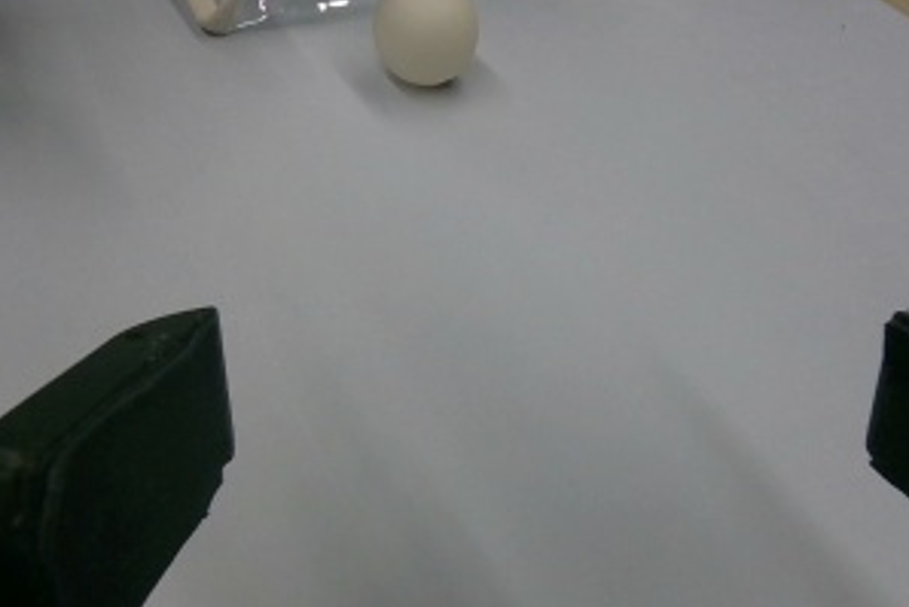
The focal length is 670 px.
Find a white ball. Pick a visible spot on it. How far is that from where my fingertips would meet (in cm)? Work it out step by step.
Where the fingertips would meet: pixel (545, 330), depth ≈ 11.2 cm
White ball: pixel (425, 19), depth ≈ 23.5 cm
Forward = object depth − fingertip depth = 23.5 − 11.2 = 12.3 cm
Right of the fingertips ≈ -3.3 cm
Down from the fingertips ≈ -10.3 cm
Total distance = √(forward² + right² + down²) = √(12.3² + (-3.3)² + (-10.3)²) = 16.4 cm
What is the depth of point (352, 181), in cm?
22.6
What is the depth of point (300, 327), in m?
0.187
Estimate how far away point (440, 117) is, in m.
0.253
